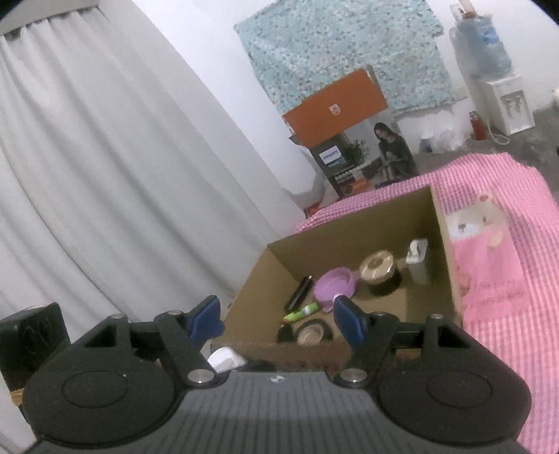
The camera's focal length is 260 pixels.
### Under 60 centimeters from the camera, point (147, 73)?
Nope

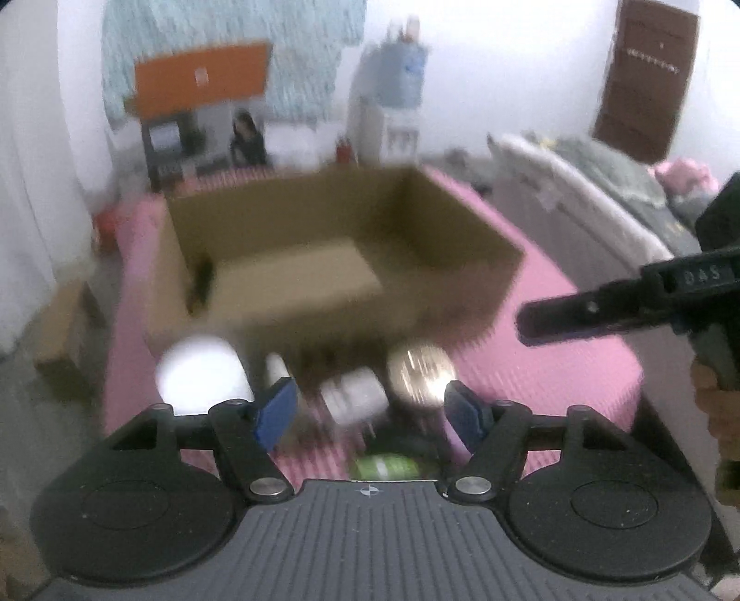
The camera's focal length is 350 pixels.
### Under 300 centimeters from the camera, point (405, 130)?
Yep

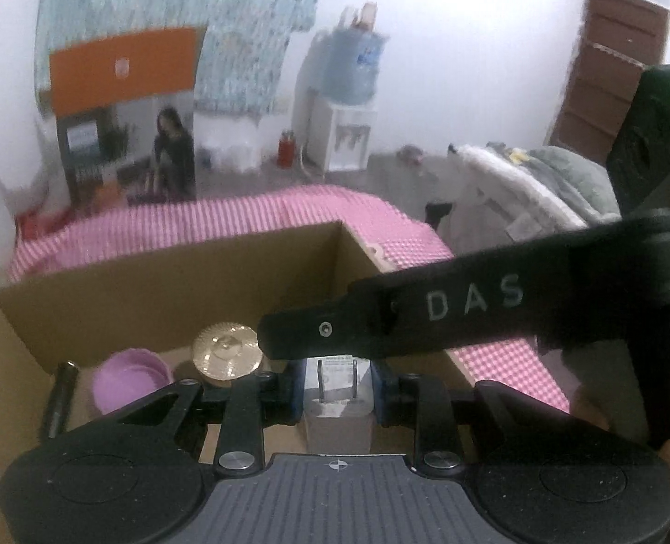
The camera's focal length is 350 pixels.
### Under 82 centimeters from the camera, point (170, 20)?
Nope

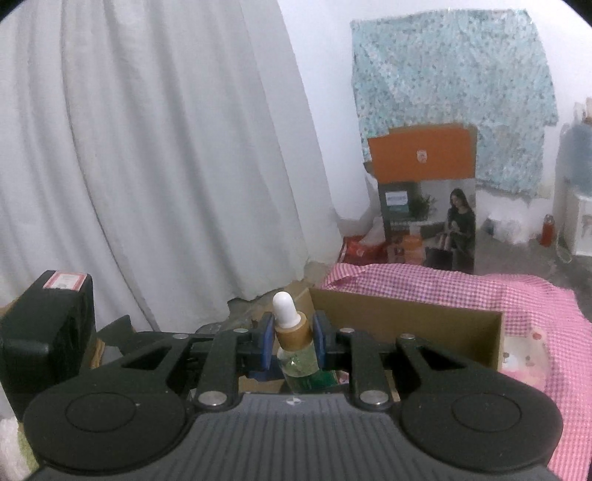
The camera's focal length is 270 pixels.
### Under 280 centimeters from the camera, point (209, 289)?
Yep

